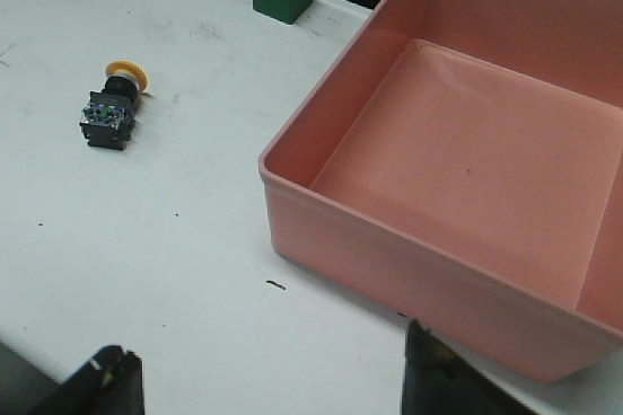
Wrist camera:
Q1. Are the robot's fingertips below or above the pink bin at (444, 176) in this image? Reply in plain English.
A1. In the image, the robot's fingertips are below the pink bin at (444, 176).

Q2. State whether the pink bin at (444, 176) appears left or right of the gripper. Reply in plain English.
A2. Aligning the TCP with the pink bin at (444, 176) requires a shift to the right.

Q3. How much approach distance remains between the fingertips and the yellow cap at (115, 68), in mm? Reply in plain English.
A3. Moving straight along its axis, the tool tip reaches the level of the yellow cap at (115, 68) after 422mm.

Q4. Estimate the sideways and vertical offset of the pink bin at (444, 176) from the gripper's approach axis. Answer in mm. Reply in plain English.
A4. The sideways and vertical offset from the gripper's axis to the pink bin at (444, 176) is 151mm to the right and 51mm down.

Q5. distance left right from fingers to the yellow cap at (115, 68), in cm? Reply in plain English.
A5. Relative to the jaws, the side-to-side position of the yellow cap at (115, 68) is 13.4cm to the left.

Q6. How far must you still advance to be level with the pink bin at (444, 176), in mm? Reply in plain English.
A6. Measured along the approach axis, the fingertips are short of the pink bin at (444, 176) by 360mm.

